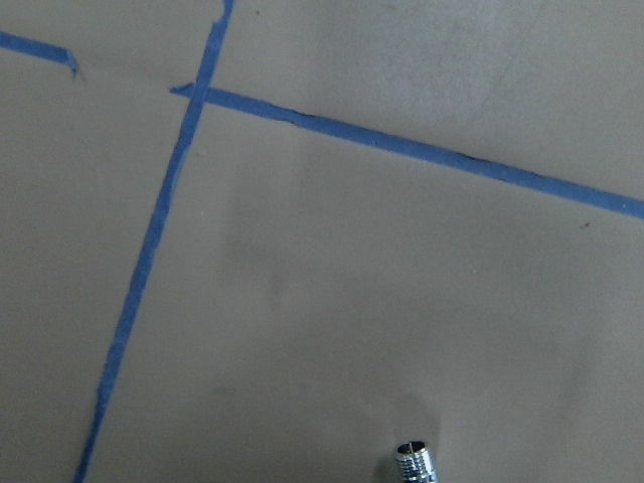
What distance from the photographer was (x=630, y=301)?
26.6cm

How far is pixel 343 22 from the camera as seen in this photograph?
0.923 ft

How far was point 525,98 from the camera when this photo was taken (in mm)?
273

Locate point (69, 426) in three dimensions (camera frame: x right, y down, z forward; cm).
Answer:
(-15.4, 11.3, 28.2)

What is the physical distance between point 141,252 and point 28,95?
0.406 feet

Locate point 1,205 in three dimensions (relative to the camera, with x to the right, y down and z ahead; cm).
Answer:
(-20.1, -2.1, 29.0)

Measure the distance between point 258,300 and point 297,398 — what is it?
0.063 meters

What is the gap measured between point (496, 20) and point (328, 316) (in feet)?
0.663

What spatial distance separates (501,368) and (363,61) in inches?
7.80

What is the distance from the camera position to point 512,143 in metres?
0.273

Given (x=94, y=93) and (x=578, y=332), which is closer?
(x=578, y=332)

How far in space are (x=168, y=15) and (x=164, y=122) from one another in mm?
67

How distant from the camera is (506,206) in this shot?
27.2 cm

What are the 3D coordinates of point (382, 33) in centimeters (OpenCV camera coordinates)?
(3.6, -12.4, 27.9)

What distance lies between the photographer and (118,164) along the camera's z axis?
0.286m

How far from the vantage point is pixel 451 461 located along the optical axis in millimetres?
268

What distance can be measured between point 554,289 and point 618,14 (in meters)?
0.166

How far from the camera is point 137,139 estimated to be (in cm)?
28.6

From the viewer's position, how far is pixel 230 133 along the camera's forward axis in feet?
0.930
